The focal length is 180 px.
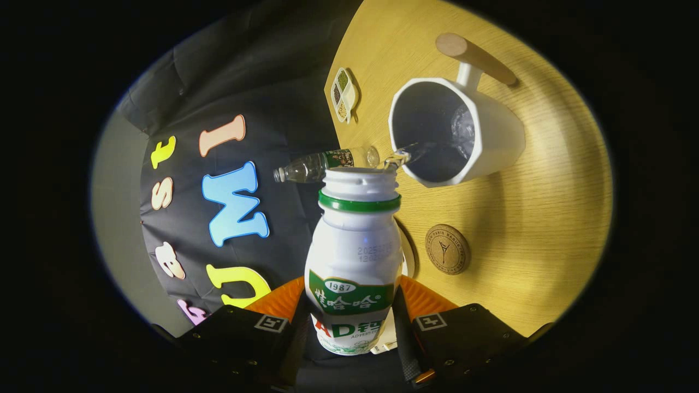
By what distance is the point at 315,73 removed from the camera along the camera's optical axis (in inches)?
26.52

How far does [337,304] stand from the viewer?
86mm

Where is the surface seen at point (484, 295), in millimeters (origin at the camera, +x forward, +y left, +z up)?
(176, -193, -155)

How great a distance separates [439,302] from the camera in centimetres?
8.7

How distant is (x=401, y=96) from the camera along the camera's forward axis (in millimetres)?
103

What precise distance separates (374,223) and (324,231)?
27mm

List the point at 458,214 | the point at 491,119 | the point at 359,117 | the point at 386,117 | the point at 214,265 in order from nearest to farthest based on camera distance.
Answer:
1. the point at 491,119
2. the point at 458,214
3. the point at 386,117
4. the point at 359,117
5. the point at 214,265

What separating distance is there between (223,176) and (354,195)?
2.534 feet

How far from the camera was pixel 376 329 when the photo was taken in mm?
102

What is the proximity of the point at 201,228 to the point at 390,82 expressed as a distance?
34.91 inches

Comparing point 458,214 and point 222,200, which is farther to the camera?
point 222,200

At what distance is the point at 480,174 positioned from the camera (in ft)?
0.30

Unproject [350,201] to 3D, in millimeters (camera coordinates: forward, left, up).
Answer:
(80, 2, 1)

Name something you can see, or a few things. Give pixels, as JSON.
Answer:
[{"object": "table", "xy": [545, 219]}]

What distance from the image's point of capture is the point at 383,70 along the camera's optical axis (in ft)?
0.78

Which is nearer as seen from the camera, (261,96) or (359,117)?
(359,117)

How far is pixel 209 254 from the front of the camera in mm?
559

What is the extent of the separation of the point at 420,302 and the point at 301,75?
105.7cm
